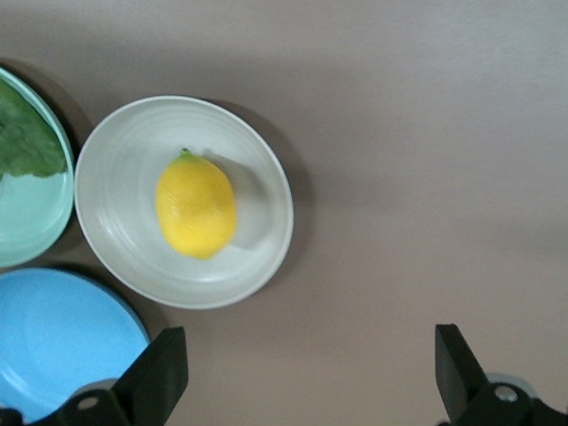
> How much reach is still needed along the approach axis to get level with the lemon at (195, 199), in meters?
0.16 m
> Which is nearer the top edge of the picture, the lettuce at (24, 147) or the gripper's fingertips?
The lettuce at (24, 147)
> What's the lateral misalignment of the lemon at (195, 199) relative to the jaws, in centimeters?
Left by 10 cm
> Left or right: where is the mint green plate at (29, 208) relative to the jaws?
Left
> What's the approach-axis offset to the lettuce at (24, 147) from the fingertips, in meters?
0.21 m
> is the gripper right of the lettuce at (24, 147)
Yes
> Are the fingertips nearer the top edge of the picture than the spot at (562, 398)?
Yes
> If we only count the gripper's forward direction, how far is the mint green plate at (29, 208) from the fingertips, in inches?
9 in
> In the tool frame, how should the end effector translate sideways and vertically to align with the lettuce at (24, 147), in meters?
Left by 0.26 m, up by 0.06 m
